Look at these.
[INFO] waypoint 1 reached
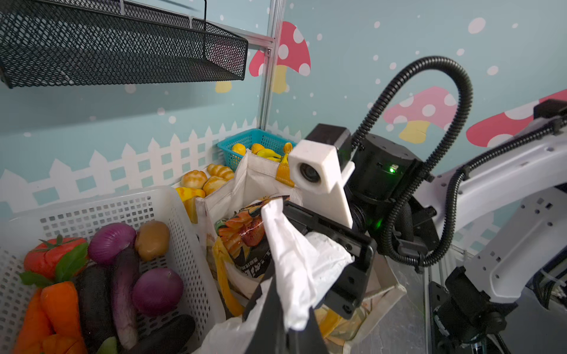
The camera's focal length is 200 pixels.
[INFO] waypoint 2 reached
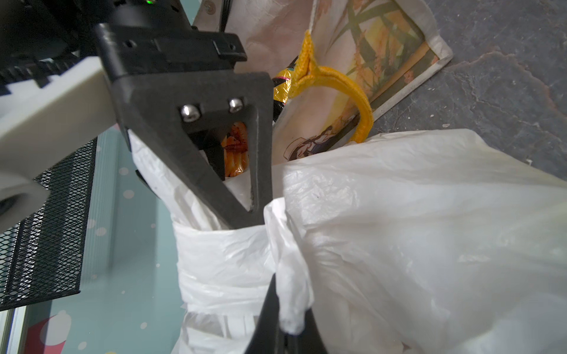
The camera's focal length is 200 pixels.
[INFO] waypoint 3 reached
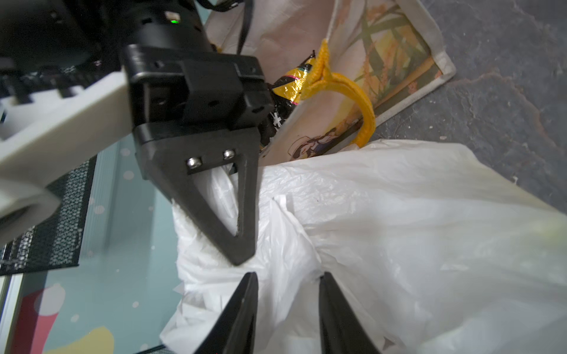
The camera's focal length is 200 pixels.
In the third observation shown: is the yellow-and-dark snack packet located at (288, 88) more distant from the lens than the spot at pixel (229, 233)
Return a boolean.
True

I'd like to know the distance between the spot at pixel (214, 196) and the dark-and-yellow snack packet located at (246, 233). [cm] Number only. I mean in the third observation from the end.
7.5

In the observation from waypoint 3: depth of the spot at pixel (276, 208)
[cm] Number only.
12.7

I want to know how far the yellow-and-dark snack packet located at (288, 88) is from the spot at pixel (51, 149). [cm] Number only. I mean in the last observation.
23.1

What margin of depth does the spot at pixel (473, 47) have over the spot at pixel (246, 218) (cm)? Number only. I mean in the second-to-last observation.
12.0

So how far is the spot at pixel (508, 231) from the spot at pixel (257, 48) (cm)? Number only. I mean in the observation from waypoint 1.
80.2

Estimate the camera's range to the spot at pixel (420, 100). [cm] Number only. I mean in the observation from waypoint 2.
25.3

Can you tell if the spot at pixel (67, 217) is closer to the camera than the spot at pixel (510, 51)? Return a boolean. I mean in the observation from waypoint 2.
False

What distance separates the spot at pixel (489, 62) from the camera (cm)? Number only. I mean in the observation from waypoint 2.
20.6

